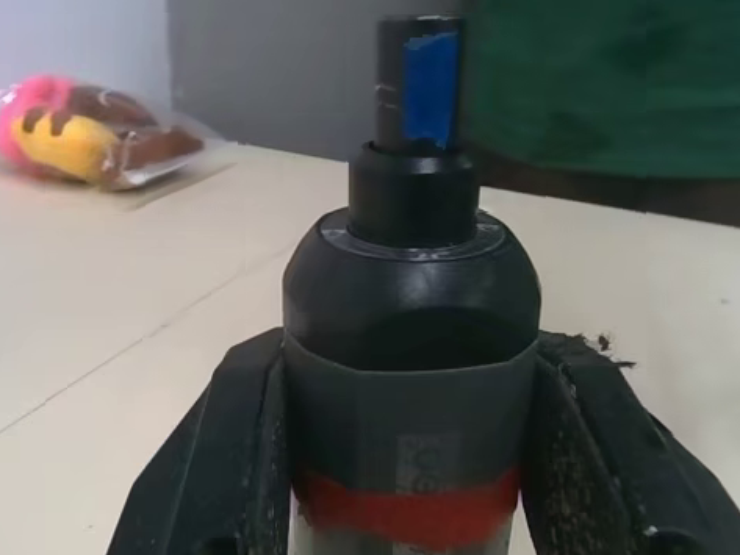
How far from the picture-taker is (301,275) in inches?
3.04

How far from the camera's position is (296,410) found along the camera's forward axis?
0.261ft

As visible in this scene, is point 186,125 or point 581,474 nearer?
point 581,474

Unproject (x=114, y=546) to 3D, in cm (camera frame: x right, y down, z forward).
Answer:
(-2.5, 2.7, 5.9)

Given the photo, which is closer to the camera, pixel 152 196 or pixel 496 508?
pixel 496 508

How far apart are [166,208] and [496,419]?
1.529 ft

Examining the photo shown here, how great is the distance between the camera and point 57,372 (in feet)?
0.974

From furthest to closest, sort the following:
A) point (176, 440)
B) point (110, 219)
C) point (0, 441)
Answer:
point (110, 219) → point (0, 441) → point (176, 440)

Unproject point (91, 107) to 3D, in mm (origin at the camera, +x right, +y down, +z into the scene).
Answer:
(-277, -170, 607)

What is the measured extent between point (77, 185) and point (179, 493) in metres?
0.537

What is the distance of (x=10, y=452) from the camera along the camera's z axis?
9.62 inches

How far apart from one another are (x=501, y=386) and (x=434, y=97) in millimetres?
35

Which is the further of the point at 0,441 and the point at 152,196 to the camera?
the point at 152,196

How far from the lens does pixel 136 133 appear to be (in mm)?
571

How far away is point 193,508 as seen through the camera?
0.199 ft

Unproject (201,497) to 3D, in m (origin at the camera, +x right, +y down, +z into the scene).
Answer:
(-0.017, 0.022, 0.061)

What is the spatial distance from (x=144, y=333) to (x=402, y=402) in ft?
0.965

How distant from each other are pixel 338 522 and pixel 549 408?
0.031 meters

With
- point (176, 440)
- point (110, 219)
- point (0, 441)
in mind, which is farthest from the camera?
point (110, 219)

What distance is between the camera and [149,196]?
1.703 ft

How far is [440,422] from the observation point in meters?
0.073

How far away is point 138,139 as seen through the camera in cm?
56.3

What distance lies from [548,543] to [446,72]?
0.058 metres
